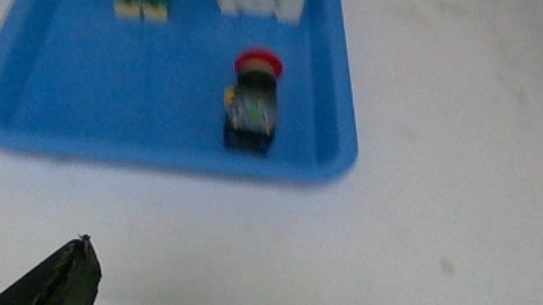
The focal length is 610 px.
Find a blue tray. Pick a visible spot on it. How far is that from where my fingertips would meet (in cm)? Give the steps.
Where the fingertips would meet: pixel (333, 245), depth ≈ 10.2 cm
Blue tray: pixel (77, 80), depth ≈ 46.8 cm
Forward = object depth − fingertip depth = 46.8 − 10.2 = 36.6 cm
Right of the fingertips ≈ -16.4 cm
Down from the fingertips ≈ -4.9 cm
Distance = √(forward² + right² + down²) = √(36.6² + (-16.4)² + (-4.9)²) = 40.4 cm
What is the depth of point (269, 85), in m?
0.451
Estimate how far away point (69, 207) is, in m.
0.395
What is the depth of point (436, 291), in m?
0.407
